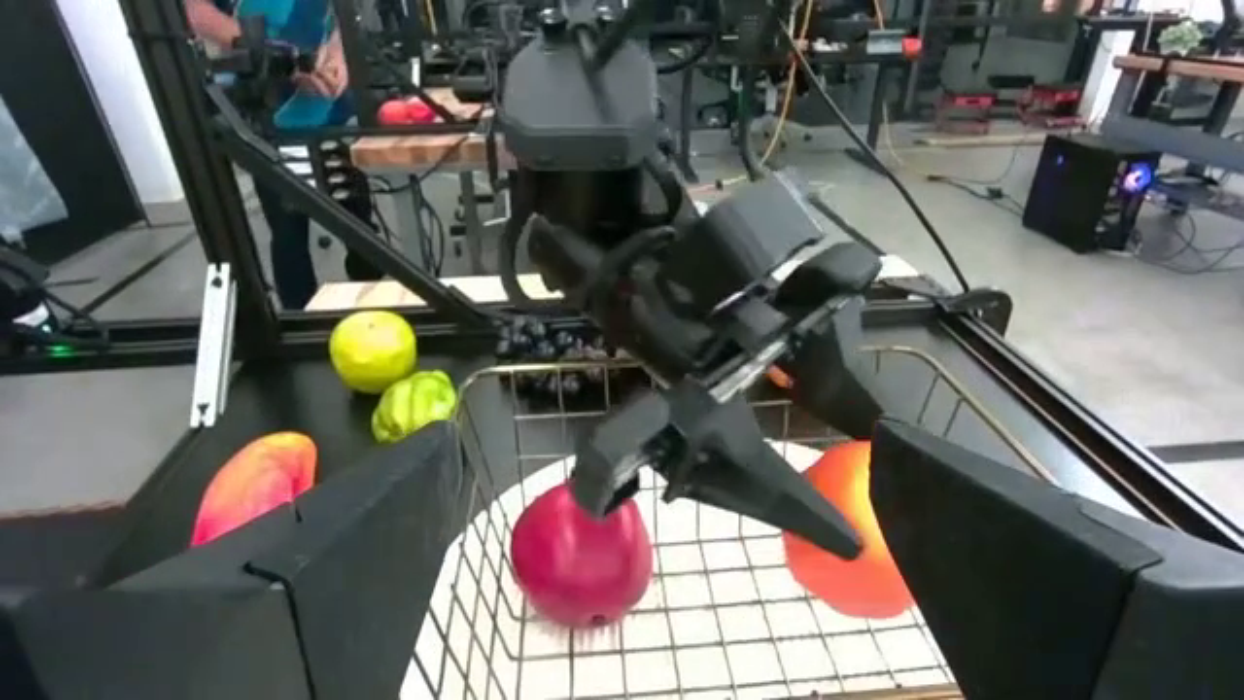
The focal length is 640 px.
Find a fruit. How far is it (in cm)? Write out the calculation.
Position in the image: (374, 333)
Endpoints: (331, 352), (414, 352)
Size in the image = 414 − 331 = 83 px
Physical size ≈ 7.1 cm
Distance = focal length × physical size / size in the image = 640 × 7.1 / 83 = 54.7 cm
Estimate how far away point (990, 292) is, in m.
0.660
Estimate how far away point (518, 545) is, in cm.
34.6
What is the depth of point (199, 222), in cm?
56.8
